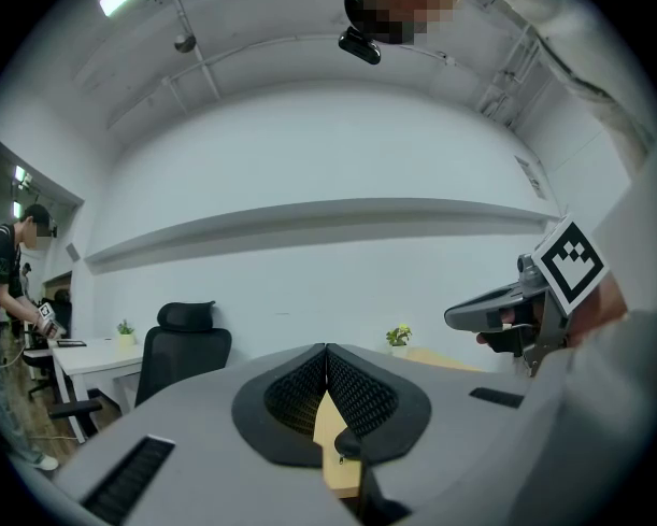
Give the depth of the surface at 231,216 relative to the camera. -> Maybe 74.4 centimetres.
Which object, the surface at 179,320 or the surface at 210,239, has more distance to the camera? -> The surface at 210,239 is more distant.
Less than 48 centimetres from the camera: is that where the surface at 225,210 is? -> No
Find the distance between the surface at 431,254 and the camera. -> About 84.5 centimetres from the camera.
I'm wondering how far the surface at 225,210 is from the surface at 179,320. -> I'd say 61.3 centimetres.
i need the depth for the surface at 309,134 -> About 84.5 centimetres from the camera.
